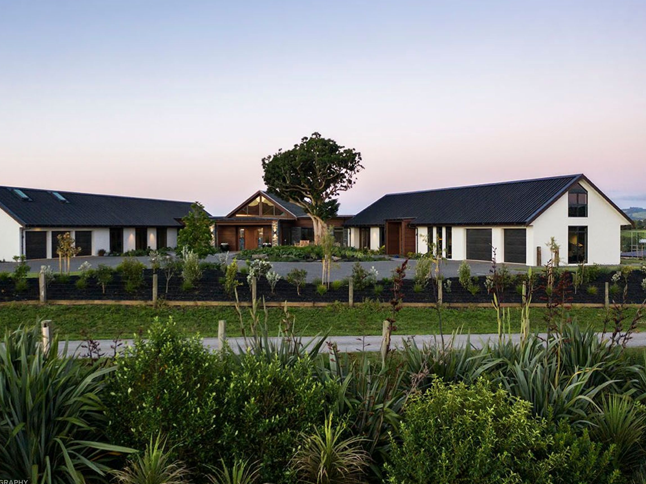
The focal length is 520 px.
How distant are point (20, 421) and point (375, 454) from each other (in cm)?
304

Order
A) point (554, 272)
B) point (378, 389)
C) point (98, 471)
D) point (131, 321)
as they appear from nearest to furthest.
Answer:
point (98, 471)
point (378, 389)
point (131, 321)
point (554, 272)

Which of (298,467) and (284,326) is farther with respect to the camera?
(284,326)

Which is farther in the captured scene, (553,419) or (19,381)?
(553,419)

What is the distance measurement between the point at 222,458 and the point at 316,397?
3.14ft

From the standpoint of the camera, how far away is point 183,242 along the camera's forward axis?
30.4 meters

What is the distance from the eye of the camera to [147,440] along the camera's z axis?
415cm

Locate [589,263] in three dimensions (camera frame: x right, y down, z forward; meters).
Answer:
(15.95, 1.26, 31.95)

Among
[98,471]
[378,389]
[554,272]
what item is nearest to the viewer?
[98,471]

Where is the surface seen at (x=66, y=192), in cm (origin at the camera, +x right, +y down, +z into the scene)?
(-2021, -386, 3968)

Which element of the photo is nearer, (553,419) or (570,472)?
(570,472)

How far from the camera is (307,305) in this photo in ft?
52.6

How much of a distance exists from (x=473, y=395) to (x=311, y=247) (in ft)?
113

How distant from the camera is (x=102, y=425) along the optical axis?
4.50 meters

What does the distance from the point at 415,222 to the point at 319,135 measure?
1369 cm

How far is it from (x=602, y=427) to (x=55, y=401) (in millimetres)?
5146

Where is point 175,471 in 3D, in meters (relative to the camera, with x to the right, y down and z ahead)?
(-1.14, 1.77, 3.95)

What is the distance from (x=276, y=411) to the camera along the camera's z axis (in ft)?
14.8

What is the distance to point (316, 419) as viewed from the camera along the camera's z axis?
457cm

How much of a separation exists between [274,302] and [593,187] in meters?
24.2

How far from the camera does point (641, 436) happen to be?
538cm

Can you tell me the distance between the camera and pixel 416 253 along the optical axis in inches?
1482

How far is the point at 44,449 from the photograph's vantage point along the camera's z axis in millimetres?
4026
